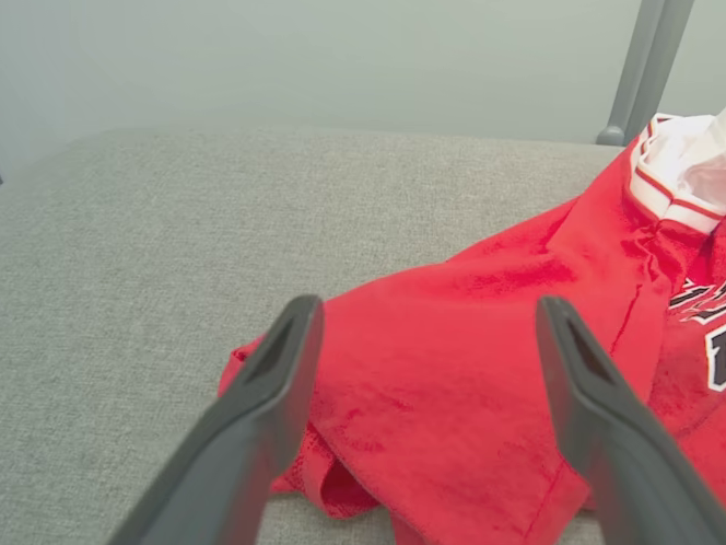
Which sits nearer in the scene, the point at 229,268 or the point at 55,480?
the point at 55,480

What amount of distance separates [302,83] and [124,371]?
0.54 metres

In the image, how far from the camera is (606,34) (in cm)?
63.5

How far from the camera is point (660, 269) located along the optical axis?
273 mm

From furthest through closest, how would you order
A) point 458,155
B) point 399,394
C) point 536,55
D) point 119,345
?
point 536,55 > point 458,155 > point 119,345 > point 399,394

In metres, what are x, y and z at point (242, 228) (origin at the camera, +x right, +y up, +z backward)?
(-0.074, 0.028, -0.344)

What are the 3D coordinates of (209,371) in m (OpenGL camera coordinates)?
(-0.071, -0.047, -0.258)

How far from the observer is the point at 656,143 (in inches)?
11.80

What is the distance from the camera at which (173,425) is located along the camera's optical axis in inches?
9.38

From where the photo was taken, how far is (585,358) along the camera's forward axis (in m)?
0.09

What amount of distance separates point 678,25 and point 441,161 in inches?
17.74

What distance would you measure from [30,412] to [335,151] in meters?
0.26

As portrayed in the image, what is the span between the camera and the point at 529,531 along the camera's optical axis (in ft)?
0.58

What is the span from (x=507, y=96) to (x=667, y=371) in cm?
58.3

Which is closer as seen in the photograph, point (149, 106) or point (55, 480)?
point (55, 480)

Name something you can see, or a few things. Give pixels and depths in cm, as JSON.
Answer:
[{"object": "jersey", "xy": [480, 387], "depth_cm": 19.1}]

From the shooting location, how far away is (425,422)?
190mm

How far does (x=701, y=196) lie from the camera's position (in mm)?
283
